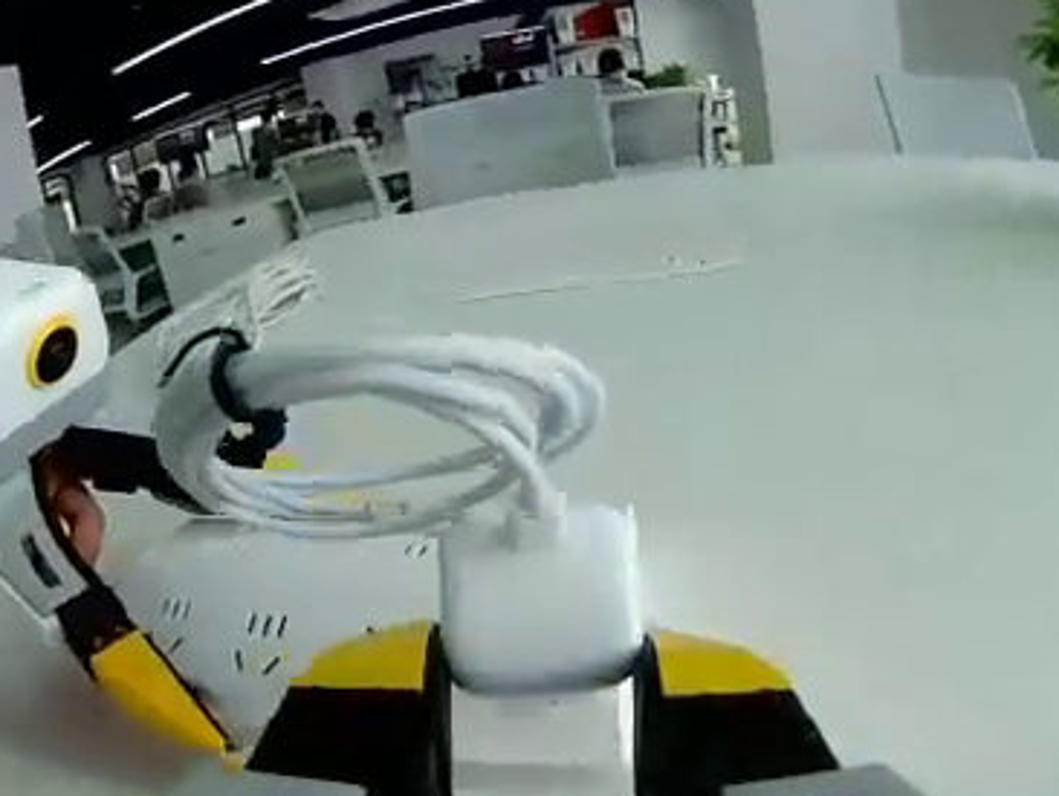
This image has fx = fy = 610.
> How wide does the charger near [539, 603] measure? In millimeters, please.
37 mm or so.
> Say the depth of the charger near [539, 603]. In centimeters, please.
About 10 cm from the camera.
